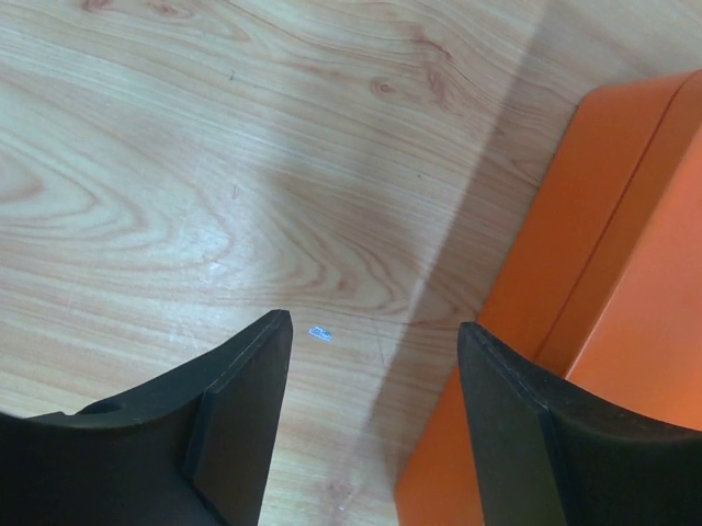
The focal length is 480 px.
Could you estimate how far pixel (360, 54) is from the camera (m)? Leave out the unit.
0.163
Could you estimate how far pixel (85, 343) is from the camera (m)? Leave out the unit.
0.184
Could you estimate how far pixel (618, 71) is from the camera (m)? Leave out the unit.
0.168
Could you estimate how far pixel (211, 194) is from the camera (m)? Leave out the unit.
0.173
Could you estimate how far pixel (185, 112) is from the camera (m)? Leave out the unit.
0.166
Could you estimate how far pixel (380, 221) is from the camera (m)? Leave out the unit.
0.178
